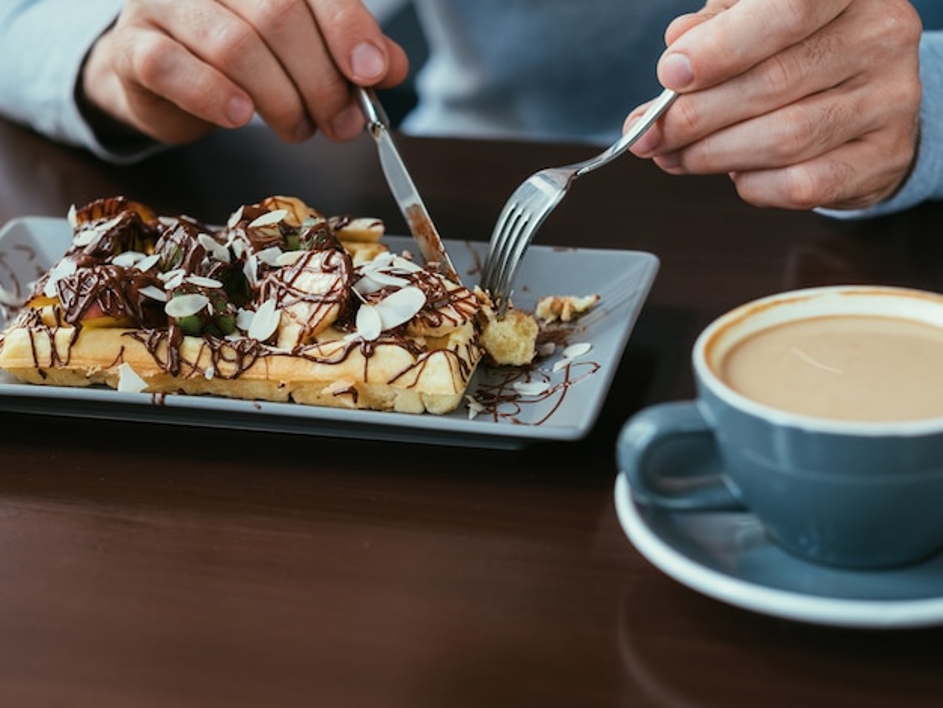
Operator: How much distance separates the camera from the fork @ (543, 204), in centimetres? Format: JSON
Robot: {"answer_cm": 78.2}
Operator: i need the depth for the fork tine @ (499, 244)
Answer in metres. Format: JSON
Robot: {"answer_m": 0.781}
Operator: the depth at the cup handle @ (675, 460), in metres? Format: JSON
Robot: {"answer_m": 0.614}
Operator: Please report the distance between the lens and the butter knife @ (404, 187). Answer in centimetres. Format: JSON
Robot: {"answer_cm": 84.4}
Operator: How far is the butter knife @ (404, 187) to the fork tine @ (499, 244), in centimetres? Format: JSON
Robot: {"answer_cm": 8.2}
